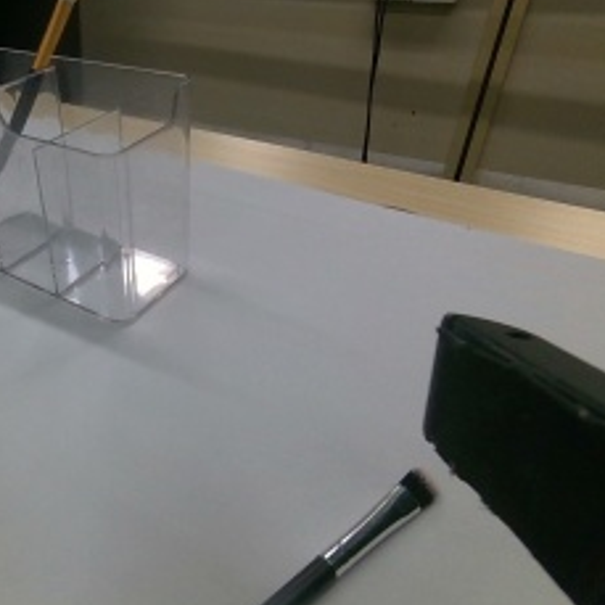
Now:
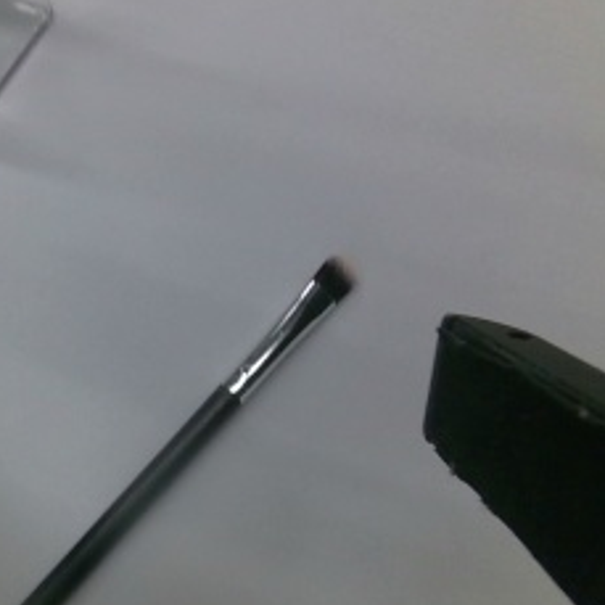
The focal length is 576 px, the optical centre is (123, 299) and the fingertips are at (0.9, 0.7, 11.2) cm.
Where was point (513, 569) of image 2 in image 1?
out of view
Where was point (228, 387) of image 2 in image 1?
[326, 557]
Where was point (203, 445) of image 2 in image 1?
out of view
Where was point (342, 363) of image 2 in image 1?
[430, 560]
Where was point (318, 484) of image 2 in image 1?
out of view
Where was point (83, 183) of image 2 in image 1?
[200, 384]
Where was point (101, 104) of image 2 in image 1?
[220, 333]
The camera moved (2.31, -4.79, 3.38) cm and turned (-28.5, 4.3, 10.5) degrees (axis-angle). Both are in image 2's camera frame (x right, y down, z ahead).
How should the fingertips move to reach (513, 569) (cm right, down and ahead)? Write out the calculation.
Match in image 1: out of view, so can't triangulate
Estimated depth ≈ 13.2 cm
Right of the camera ≈ 9.1 cm
Down from the camera ≈ 6.3 cm
Offset = (right, down, depth) − fingertips = (9.1, 6.3, 13.2) − (0.9, 0.7, 11.2) = (8.2, 5.6, 2.0) cm
Would the fingertips close on that exact spot? no
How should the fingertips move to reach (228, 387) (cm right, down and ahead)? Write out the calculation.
Match in image 1: (326, 557)
Lens distortion: small
With the camera's turn undone = (326, 557) rotated by (28.5, -4.3, -10.5) degrees = (280, 221)
Disparity in y = 221 − 387 = -166 px
Pixels from centre = 221 − 299 = -78 px
Depth = (focal length × move down − pixels from centre × move ahead) ÷ disparity = (576 × (-4.79) − (-78) × 3.38) ÷ (-166) = (-2759.04 − (-263.64)) ÷ (-166) = -2495.4 ÷ (-166) = 15.0 cm
Right of the camera = (x − centre x) × depth ÷ focal length = (228 − 123) × 15.0 ÷ 576 = 2.7 cm
Down from the camera = (y − centre y) × depth ÷ focal length = (387 − 299) × 15.0 ÷ 576 = 2.3 cm
Offset = (right, down, depth) − fingertips = (2.7, 2.3, 15.0) − (0.9, 0.7, 11.2) = (1.8, 1.6, 3.8) cm
Would the fingertips close on that exact spot? no
